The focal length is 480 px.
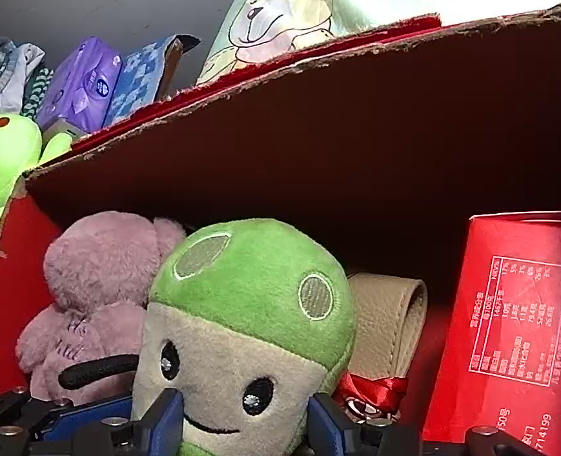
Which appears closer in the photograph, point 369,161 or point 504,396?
point 504,396

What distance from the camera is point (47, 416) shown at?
0.164 metres

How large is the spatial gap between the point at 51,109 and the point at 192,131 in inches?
16.32

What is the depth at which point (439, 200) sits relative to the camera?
19.2 centimetres

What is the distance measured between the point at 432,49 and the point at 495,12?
213mm

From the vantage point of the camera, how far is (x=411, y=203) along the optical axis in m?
0.200

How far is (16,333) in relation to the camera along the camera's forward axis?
23.3 cm

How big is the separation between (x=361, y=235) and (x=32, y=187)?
0.184 meters

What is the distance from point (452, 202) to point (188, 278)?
0.112m

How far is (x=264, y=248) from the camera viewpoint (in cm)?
15.1

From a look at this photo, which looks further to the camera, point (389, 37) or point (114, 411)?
point (114, 411)

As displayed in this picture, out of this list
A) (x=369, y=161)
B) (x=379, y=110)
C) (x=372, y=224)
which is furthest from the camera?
(x=372, y=224)

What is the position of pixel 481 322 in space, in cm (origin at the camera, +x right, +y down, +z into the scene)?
(5.8, 2.6, 12.8)

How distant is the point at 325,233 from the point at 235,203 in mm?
46

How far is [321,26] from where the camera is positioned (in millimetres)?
382

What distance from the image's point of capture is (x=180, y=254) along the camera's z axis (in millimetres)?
163

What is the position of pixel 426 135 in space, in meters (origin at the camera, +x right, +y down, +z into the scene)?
(0.052, -0.033, 0.164)

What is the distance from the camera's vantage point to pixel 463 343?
128mm

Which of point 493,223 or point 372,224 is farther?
point 372,224

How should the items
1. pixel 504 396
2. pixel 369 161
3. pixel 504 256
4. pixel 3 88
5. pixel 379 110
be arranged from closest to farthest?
pixel 504 396 < pixel 504 256 < pixel 379 110 < pixel 369 161 < pixel 3 88

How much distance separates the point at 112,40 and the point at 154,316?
675 mm

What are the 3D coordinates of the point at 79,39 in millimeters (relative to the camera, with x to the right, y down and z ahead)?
(-321, -318, 701)

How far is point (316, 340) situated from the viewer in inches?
5.72
